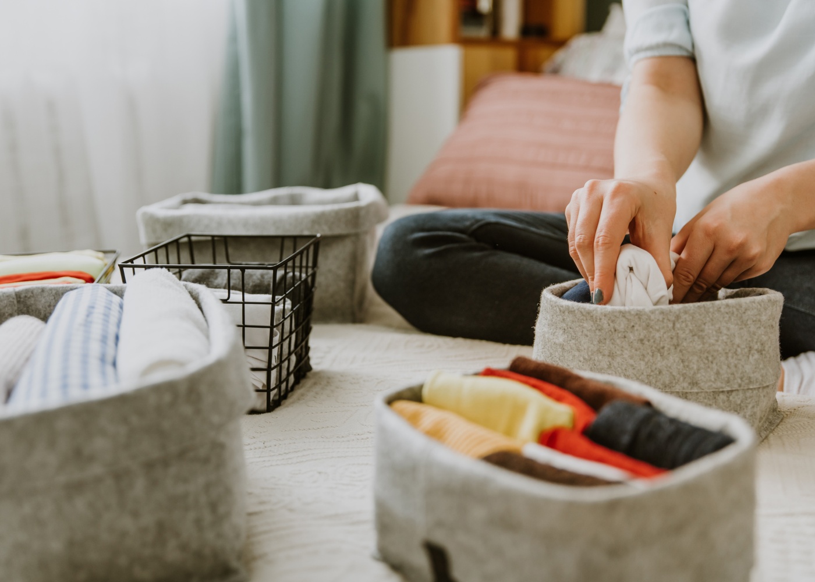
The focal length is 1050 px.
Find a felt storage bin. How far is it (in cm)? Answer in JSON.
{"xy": [287, 217], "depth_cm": 114.8}
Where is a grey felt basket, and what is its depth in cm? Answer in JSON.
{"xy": [676, 347], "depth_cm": 77.7}
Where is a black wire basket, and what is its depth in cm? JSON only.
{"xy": [252, 297], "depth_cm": 93.6}
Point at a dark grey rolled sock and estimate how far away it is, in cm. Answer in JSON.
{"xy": [652, 435], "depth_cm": 63.0}
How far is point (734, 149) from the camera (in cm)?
108.8
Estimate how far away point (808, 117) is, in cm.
102.1
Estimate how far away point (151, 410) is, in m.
0.62
